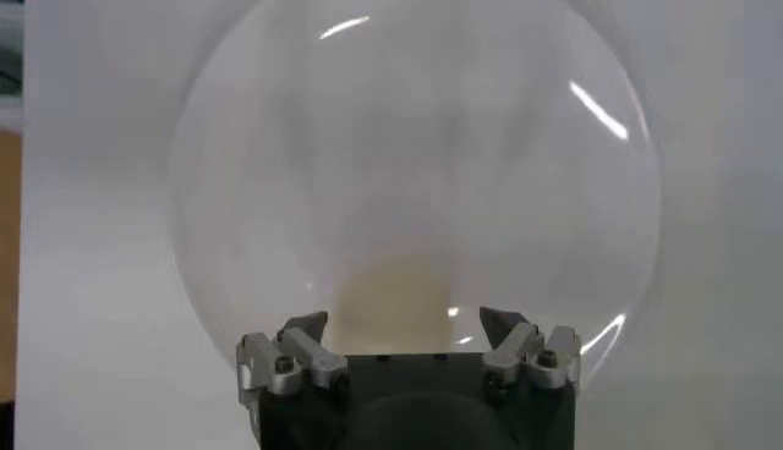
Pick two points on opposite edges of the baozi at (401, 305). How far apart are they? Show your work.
Physical span ≈ 7.7 cm
Edges: (335, 305), (448, 305)
Apparent span = 448 - 335 = 113 px
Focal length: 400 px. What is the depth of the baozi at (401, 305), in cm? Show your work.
Distance from the camera = focal length * physical span / apparent span = 400 * 7.7 / 113 = 27.3 cm
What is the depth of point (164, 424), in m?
0.270
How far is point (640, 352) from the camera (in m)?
0.292
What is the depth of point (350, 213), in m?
0.274
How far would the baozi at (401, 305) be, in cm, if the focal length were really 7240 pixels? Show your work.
Distance from the camera = focal length * physical span / apparent span = 7240 * 7.7 / 113 = 493.3 cm
